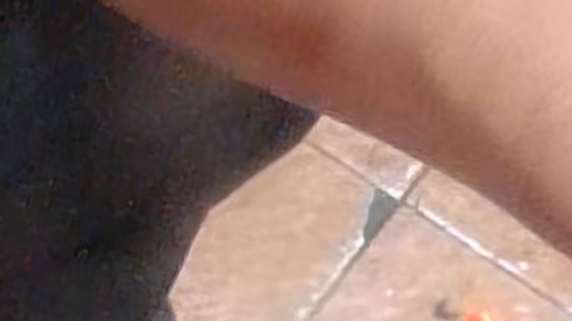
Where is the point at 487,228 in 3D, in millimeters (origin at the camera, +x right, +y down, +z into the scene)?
(151, 52, 765)

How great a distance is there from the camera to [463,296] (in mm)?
731

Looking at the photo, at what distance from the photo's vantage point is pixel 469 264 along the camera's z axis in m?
0.747

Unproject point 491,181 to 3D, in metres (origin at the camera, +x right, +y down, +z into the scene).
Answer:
(0.044, 0.005, 0.221)

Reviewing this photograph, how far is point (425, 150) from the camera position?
24.2cm

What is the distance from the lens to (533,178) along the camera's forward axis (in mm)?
198

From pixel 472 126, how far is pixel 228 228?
53.8 centimetres

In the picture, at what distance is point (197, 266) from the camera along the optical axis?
2.337 feet

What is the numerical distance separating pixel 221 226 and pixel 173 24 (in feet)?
1.504

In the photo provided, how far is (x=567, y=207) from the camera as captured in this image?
0.633 feet

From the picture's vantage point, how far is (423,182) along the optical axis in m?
0.779

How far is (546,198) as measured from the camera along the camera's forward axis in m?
0.197

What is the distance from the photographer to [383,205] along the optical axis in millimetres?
768

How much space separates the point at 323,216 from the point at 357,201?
32 mm

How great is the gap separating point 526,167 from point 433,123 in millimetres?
33

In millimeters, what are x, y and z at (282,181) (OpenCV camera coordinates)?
(-3, 16, 766)

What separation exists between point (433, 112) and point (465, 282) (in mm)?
537

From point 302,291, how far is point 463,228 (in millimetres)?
137
